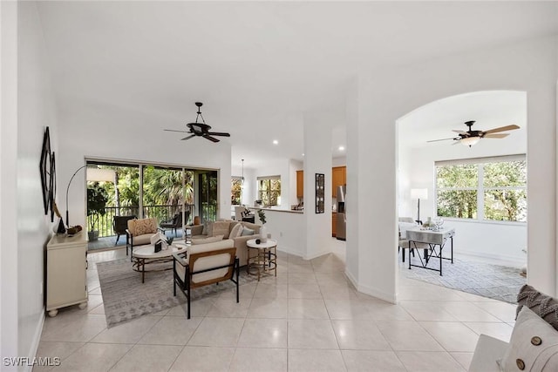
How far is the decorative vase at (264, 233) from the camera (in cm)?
391.4
